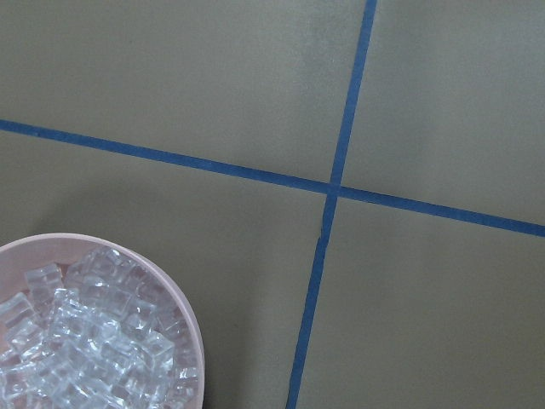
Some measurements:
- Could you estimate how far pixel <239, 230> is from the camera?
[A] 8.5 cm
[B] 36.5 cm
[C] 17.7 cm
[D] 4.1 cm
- B
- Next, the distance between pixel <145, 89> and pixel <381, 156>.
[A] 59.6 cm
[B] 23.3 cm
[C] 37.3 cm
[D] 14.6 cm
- B
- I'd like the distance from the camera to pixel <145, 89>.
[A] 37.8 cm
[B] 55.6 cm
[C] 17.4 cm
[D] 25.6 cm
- A
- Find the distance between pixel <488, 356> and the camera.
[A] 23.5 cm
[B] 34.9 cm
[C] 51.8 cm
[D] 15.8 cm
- B
